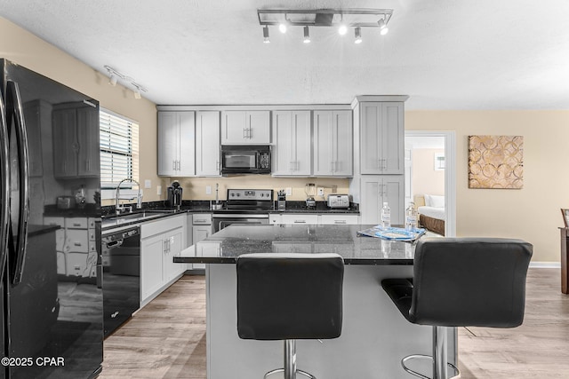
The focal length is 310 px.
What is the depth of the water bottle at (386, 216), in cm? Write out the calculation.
Endpoints: (385, 201), (385, 228)
Real size ≈ 18.7 cm
Size in the image = 228 - 201 = 27 px
Distance = focal length × real size / size in the image = 310 × 18.7 / 27 = 214.7 cm
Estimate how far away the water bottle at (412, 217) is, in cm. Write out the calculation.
Endpoints: (411, 201), (411, 229)
Real size ≈ 18.6 cm
Size in the image = 229 - 201 = 28 px
Distance = focal length × real size / size in the image = 310 × 18.6 / 28 = 205.9 cm
